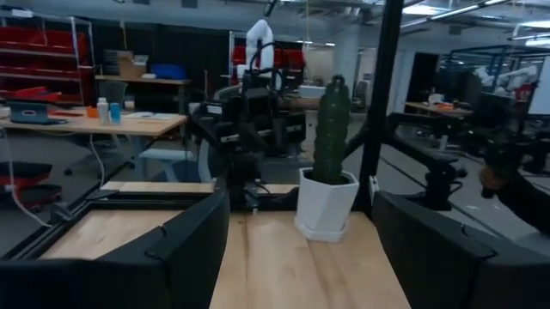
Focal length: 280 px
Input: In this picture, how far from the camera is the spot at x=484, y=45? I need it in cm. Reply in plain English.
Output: The distance from the camera to the spot at x=484, y=45 is 484.4 centimeters.
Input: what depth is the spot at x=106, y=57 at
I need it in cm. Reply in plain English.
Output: The spot at x=106, y=57 is at a depth of 456.2 centimeters.
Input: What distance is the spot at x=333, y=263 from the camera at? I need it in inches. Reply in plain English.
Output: The spot at x=333, y=263 appears at a camera distance of 22.6 inches.
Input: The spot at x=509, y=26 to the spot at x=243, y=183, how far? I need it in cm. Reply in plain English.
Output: Taking depth into account, the spot at x=509, y=26 and the spot at x=243, y=183 are 604.7 centimeters apart.
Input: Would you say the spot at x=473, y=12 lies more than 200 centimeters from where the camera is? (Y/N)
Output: Y
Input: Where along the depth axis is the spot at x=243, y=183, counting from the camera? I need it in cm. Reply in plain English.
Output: The spot at x=243, y=183 sits 77.2 centimeters from the camera.
